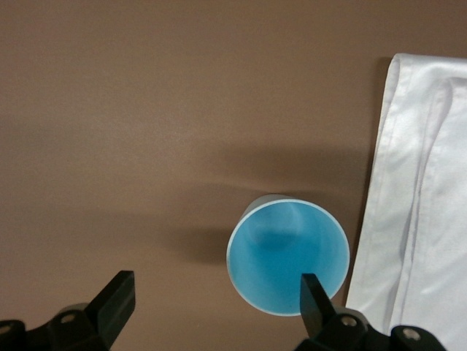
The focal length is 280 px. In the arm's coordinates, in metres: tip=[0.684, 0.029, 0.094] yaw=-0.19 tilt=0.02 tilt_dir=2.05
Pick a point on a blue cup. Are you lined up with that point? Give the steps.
Blue cup: at (284, 238)
Going straight down, the gripper lands at: (226, 238)
Offset right in the picture: about 0.054 m
Offset up in the picture: about 0.000 m
Picture right, in the arm's axes = (cos(yaw), sin(yaw)) = (cos(-0.19), sin(-0.19)) = (0.982, -0.189)
Picture up, in the arm's axes = (-sin(yaw), cos(yaw)) = (0.189, 0.982)
Move = offset right * picture right + offset up * picture up = 0.054 * (0.982, -0.189) + 0.000 * (0.189, 0.982) = (0.053, -0.010) m
Goal = tip + move = (0.684, 0.029) + (0.053, -0.010) = (0.737, 0.019) m
Distance to move = sqrt(0.053^2 + (-0.010)^2) = 0.054 m
Lined up (within 0.02 m)? 0.054 >= 0.02, so no
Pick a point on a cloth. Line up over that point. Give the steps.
Cloth: at (409, 278)
Going straight down, the gripper lands at: (226, 238)
Offset right in the picture: about 0.169 m
Offset up in the picture: about -0.040 m
Picture right, in the arm's axes = (cos(yaw), sin(yaw)) = (cos(-0.19), sin(-0.19)) = (0.982, -0.189)
Picture up, in the arm's axes = (-sin(yaw), cos(yaw)) = (0.189, 0.982)
Move = offset right * picture right + offset up * picture up = 0.169 * (0.982, -0.189) + (-0.040) * (0.189, 0.982) = (0.158, -0.071) m
Goal = tip + move = (0.684, 0.029) + (0.158, -0.071) = (0.842, -0.042) m
Distance to move = sqrt(0.158^2 + (-0.071)^2) = 0.173 m
Lined up before moving (within 0.02 m)? 0.173 >= 0.02, so no
